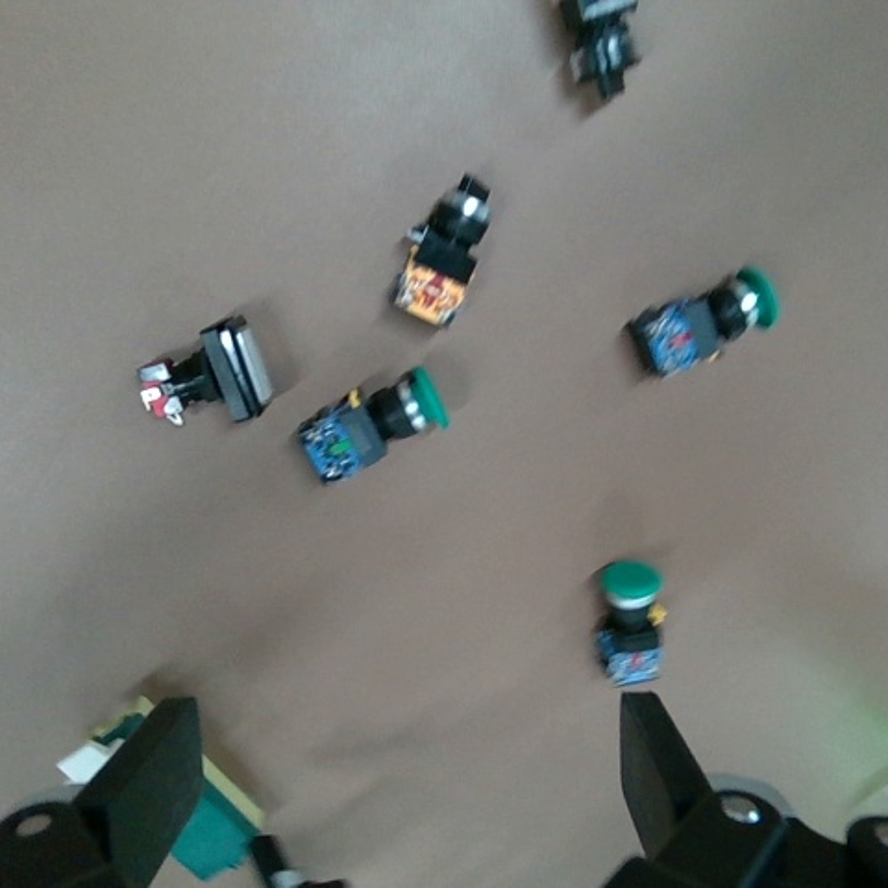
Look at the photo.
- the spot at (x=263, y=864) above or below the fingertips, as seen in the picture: Below.
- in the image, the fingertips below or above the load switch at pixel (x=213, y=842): Above.
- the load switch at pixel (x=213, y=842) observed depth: 17.3 inches.
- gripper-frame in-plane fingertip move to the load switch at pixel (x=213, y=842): 5.4 inches to the left; 8.5 inches down.
